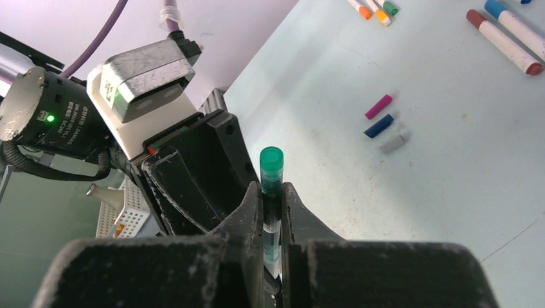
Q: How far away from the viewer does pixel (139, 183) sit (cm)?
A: Close to 18.4 cm.
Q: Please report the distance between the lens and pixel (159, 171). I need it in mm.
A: Roughly 163 mm from the viewpoint.
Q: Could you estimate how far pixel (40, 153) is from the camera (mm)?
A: It's about 211 mm away.
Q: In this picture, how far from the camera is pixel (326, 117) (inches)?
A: 18.3 in or so.
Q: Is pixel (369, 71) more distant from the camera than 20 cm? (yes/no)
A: yes
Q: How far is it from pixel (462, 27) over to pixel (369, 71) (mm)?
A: roughly 129 mm
